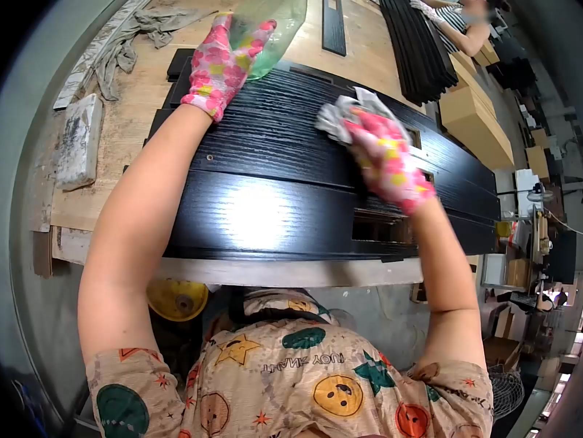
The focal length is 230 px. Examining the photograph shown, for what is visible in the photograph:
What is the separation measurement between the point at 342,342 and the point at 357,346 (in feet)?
0.06

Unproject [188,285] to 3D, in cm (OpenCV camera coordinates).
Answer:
(-42.4, 26.4, 81.9)

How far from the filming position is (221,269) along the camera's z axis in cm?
46.7

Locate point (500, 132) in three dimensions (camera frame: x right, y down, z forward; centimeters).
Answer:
(223.3, -100.3, 150.6)

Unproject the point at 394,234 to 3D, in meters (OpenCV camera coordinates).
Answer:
(0.196, 0.029, 0.399)

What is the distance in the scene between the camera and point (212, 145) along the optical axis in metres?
0.25

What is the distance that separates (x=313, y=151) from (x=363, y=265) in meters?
0.40

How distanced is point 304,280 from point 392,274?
0.29 m

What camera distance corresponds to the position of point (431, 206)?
0.24 meters

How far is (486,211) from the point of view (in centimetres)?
101.3

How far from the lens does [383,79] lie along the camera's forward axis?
2.160 ft

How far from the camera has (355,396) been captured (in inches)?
6.01

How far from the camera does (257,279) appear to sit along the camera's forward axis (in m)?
0.48

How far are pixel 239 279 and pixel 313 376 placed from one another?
327 mm

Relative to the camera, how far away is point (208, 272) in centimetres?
45.9

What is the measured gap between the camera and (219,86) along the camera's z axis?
0.644ft

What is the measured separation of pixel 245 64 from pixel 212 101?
0.176ft
